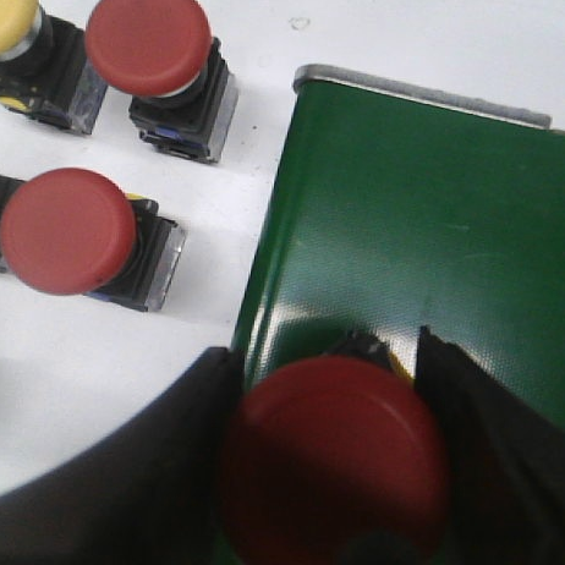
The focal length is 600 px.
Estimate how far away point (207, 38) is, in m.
0.187
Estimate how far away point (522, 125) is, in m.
0.185
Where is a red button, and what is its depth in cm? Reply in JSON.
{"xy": [67, 228], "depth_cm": 17.4}
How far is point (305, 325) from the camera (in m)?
0.175
